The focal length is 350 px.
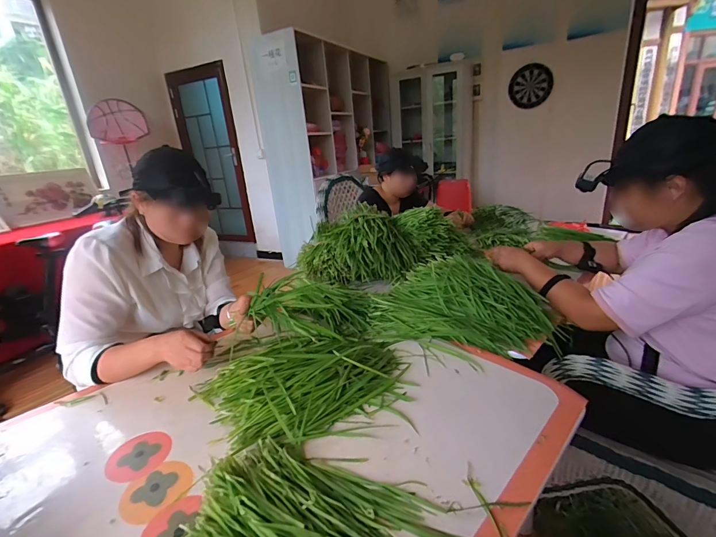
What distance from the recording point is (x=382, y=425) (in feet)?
1.957

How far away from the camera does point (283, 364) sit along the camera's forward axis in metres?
0.669

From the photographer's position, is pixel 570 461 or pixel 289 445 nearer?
pixel 289 445

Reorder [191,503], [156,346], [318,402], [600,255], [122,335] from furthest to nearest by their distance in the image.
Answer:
[600,255] → [122,335] → [156,346] → [318,402] → [191,503]

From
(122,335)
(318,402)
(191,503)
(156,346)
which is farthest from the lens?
(122,335)

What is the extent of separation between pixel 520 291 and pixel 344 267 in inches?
19.99

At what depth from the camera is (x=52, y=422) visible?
26.25 inches

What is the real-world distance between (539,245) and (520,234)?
0.888 ft

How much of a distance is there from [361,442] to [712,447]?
86.0cm

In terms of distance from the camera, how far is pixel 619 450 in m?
0.912

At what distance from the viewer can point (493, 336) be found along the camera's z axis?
0.785m

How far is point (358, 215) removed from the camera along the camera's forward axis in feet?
4.056

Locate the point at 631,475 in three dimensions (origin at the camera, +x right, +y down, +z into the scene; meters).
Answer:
(0.682, 0.516, 0.878)

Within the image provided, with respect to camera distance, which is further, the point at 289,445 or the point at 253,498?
the point at 289,445

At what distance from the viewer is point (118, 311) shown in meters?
0.810

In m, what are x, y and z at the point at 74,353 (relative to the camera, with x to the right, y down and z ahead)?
(-0.616, 0.186, 0.767)

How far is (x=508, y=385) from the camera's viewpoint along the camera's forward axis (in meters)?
0.665

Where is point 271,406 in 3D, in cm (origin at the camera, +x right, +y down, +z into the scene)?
(-14.7, 23.3, 59.7)

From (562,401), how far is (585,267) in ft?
2.287

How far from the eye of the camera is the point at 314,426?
59.8cm

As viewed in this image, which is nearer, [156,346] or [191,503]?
[191,503]

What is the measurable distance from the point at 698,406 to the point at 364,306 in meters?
0.741

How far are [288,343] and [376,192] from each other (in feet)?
4.113
